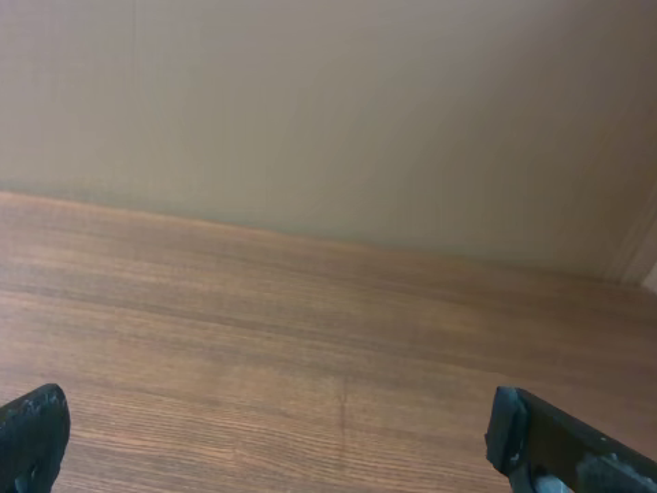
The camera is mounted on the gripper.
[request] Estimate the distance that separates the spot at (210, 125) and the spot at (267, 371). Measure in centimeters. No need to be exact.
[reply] I get 35 cm.
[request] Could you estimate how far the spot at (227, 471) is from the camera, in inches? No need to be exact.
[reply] Around 11 in.
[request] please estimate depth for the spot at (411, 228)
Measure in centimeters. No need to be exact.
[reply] I'd say 65 cm.
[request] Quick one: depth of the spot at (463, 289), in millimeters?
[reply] About 576 mm.
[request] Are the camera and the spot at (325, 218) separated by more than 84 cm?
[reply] no
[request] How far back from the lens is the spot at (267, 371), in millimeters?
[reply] The camera is 371 mm from the spot at (267, 371).
